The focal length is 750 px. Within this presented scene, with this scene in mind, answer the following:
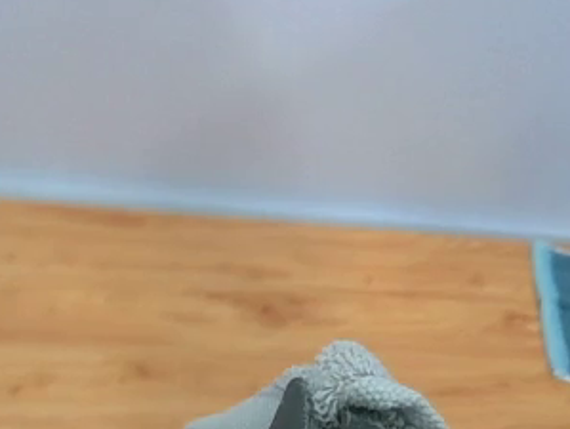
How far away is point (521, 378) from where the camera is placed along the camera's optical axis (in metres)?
0.814

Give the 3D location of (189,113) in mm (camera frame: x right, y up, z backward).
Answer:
(-105, 111, -859)

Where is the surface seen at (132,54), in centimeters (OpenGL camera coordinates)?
(-15.7, 16.4, -80.6)

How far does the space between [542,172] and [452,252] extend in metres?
0.162

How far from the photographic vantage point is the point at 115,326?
756 millimetres

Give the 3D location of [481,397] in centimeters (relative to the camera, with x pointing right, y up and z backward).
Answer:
(21.3, -19.9, -78.1)

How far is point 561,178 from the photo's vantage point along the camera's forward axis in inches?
38.96

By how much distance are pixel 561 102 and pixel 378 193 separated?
0.251 meters

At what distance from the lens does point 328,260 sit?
90.4 centimetres

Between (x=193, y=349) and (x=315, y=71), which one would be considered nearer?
(x=193, y=349)

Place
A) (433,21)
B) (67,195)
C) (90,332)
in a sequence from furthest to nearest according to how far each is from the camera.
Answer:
(67,195)
(433,21)
(90,332)

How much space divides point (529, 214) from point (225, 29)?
1.628 ft

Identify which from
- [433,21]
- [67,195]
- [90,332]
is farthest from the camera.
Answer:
[67,195]

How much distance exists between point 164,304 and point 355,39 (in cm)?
35.1

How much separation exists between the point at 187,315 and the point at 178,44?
283 mm

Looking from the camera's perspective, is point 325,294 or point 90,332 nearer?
point 90,332

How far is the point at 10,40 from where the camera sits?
2.569 feet

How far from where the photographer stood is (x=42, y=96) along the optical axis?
2.708 ft

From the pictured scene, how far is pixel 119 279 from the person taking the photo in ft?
2.648

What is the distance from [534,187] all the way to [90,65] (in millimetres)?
581

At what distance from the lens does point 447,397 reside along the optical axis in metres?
0.772

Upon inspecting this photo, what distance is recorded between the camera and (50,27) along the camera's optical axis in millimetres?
779
